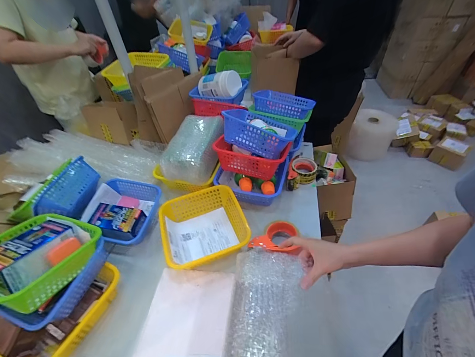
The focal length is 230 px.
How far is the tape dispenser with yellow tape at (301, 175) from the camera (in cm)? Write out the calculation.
Edge pixels: (296, 156), (296, 189)
Physical span ~ 11.7 cm
Span in pixels = 189 - 156 = 33 px
Distance from the camera = focal length * physical span / span in pixels = 230 * 11.7 / 33 = 81.5 cm
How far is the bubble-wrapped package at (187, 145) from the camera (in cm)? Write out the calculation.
Edge pixels: (191, 114), (191, 183)
Physical span ~ 23.7 cm
Span in pixels = 183 - 114 = 69 px
Distance from the camera = focal length * physical span / span in pixels = 230 * 23.7 / 69 = 79.0 cm
